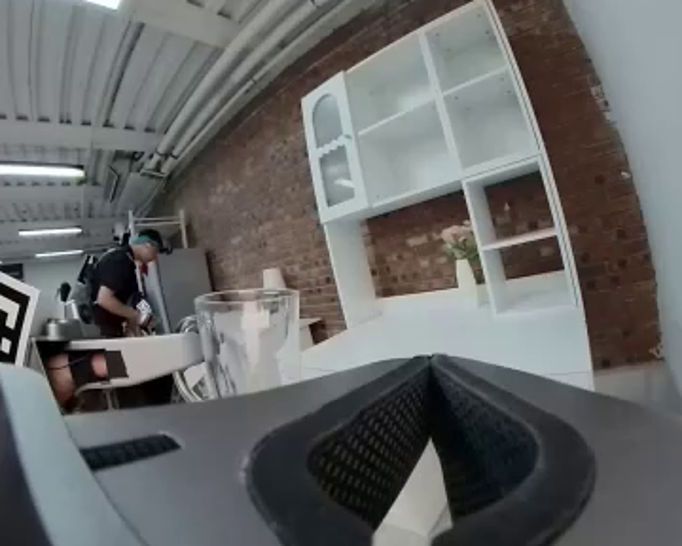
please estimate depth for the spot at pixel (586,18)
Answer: 19.9 in
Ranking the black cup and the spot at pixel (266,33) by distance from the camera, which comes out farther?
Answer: not found
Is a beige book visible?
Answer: nope
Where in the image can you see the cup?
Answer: (249,338)
